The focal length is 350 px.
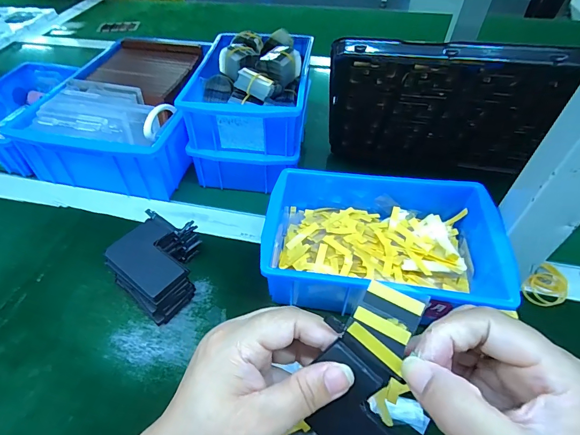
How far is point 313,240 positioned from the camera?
14.06 inches

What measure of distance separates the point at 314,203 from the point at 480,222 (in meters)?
0.16

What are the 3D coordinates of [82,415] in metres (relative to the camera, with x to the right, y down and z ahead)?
(-0.162, 0.155, 0.262)

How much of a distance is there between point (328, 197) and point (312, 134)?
0.23 metres

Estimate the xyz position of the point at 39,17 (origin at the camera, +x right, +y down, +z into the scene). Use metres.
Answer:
(-0.663, -0.531, 0.879)

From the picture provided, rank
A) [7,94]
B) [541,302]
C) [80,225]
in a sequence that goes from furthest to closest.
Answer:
[7,94]
[80,225]
[541,302]

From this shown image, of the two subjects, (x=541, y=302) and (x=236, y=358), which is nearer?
(x=236, y=358)

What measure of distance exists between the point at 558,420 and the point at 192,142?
1.223 feet

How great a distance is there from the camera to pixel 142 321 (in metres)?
0.32

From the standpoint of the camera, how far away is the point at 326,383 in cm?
17.7

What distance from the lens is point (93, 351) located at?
0.29 m

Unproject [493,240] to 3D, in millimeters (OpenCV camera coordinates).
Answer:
(171, 20, 316)

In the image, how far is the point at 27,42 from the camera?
81.5 centimetres

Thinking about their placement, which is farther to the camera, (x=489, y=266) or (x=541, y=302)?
(x=541, y=302)

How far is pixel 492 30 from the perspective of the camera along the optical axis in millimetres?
597

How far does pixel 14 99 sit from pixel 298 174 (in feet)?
1.65

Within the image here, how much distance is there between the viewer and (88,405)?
10.50 inches

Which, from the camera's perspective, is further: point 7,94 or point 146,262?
point 7,94

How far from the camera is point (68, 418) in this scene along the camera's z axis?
259 mm

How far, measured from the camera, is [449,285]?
0.34 m

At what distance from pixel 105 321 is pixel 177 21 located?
838mm

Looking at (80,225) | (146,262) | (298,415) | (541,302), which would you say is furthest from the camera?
(80,225)

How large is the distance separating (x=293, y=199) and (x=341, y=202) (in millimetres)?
54
